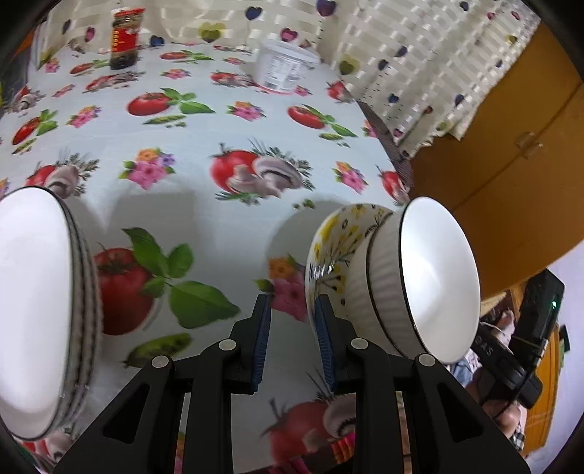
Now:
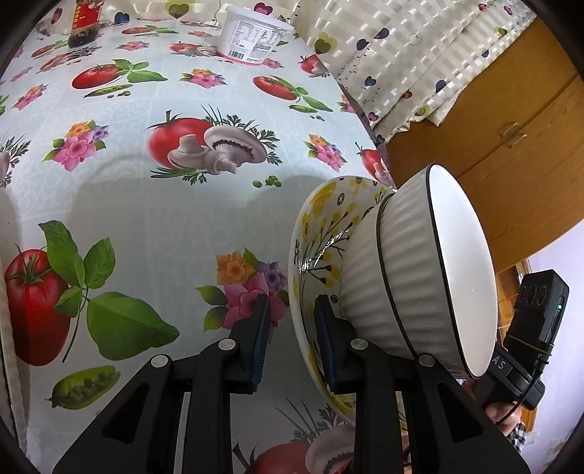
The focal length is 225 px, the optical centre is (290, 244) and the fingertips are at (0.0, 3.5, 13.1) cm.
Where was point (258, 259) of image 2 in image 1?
[297, 262]
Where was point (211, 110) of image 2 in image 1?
[256, 143]
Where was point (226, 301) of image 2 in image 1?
[274, 290]
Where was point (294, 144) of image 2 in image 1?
[324, 172]
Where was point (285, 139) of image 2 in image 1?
[317, 167]
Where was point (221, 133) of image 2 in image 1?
[267, 164]
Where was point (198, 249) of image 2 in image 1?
[254, 253]
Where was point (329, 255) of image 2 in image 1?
[339, 267]
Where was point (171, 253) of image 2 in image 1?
[234, 256]
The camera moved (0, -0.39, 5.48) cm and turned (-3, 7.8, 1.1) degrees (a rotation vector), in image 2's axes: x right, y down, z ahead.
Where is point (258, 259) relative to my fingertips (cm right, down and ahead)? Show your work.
Match in image 1: (297, 262)
Lens distortion: small
Corrected for the turn = (297, 262) rotated by (3, -7.8, -1.1) degrees = (267, 250)
Parallax in x = 267 - 258 = 9 px, too small to triangulate
Depth by eye: about 14.1 cm
Right of the camera = (x - centre x) * depth / focal length = (258 - 290) * 14.1 / 225 = -2.0 cm
Down from the camera = (y - centre y) * depth / focal length = (259 - 244) * 14.1 / 225 = 0.9 cm
Offset = (right, down, depth) - fingertips = (-2.0, 0.9, 14.1) - (0.0, 3.5, 13.1) = (-2.0, -2.6, 1.0) cm
Between the fingers? no
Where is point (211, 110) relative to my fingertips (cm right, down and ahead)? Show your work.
Match in image 1: (256, 143)
Lens distortion: too large to triangulate
Depth by eye: about 17.9 cm
Right of the camera: about -7.6 cm
Down from the camera: about -12.9 cm
Offset = (right, down, depth) - fingertips = (-7.6, -12.9, 17.9) - (0.0, 3.5, 13.1) = (-7.6, -16.4, 4.8) cm
Between the fingers? no
